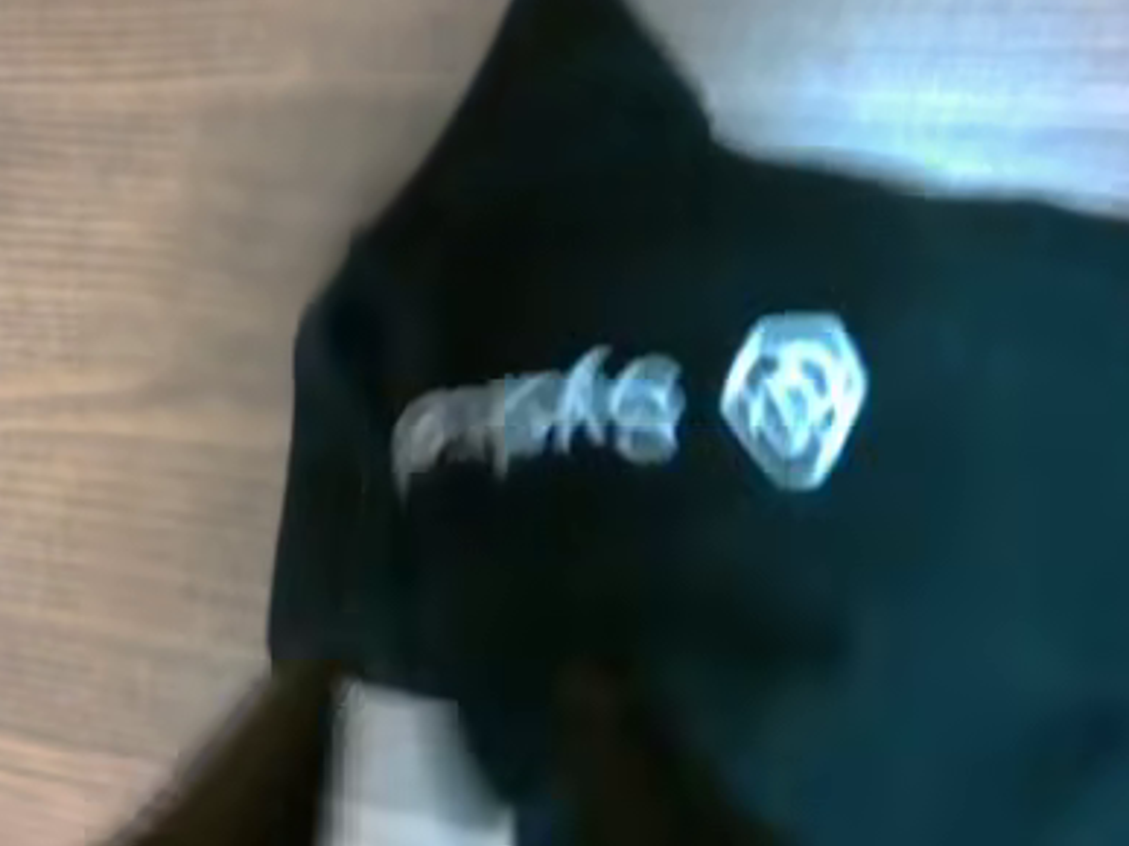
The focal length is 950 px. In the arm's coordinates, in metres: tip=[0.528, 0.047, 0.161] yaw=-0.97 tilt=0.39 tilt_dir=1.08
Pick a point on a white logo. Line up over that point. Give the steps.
White logo: pixel (797, 374)
Spot straight below the gripper: (570, 407)
Gap right in the picture ≈ 0.045 m
Gap up in the picture ≈ 0.021 m
Picture right, in the arm's axes = (cos(yaw), sin(yaw)) = (cos(-0.97), sin(-0.97)) = (0.565, -0.825)
Picture up, in the arm's axes = (-sin(yaw), cos(yaw)) = (0.825, 0.565)
Move = gap right × picture right + gap up × picture up = 0.045 × (0.565, -0.825) + 0.021 × (0.825, 0.565) = (0.043, -0.025) m
New position = tip + move = (0.528, 0.047) + (0.043, -0.025) = (0.571, 0.022) m
Length of the move = √(0.043² + (-0.025)²) = 0.050 m
Lined up before moving (within 0.02 m)? 0.050 ≥ 0.02, so no
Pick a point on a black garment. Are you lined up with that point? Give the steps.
Black garment: pixel (1013, 654)
Spot straight below the gripper: (570, 407)
Gap right in the picture ≈ 0.110 m
Gap up in the picture ≈ -0.055 m
Picture right, in the arm's axes = (cos(yaw), sin(yaw)) = (cos(-0.97), sin(-0.97)) = (0.565, -0.825)
Picture up, in the arm's axes = (-sin(yaw), cos(yaw)) = (0.825, 0.565)
Move = gap right × picture right + gap up × picture up = 0.110 × (0.565, -0.825) + (-0.055) × (0.825, 0.565) = (0.017, -0.122) m
New position = tip + move = (0.528, 0.047) + (0.017, -0.122) = (0.545, -0.075) m
Length of the move = √(0.017² + (-0.122)²) = 0.123 m
Lined up (within 0.02 m)? 0.123 ≥ 0.02, so no
